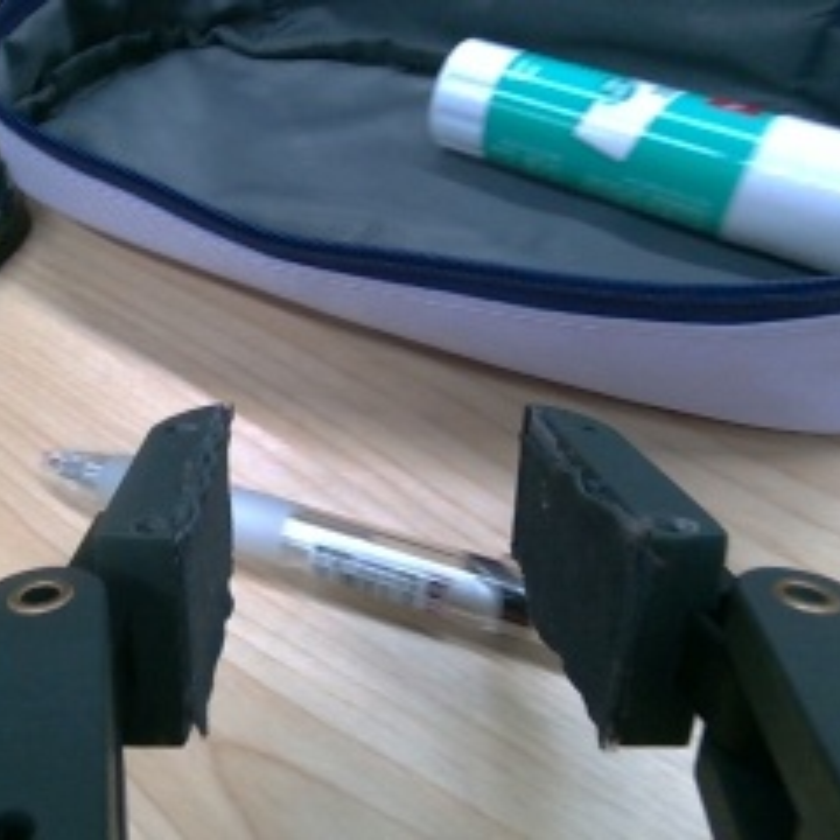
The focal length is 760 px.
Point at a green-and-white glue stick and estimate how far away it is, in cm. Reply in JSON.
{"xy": [677, 155], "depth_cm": 15.5}
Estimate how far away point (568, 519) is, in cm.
8.5
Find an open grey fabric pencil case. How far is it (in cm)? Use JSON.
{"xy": [624, 330], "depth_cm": 12.3}
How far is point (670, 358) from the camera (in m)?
0.126
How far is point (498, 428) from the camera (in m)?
0.152
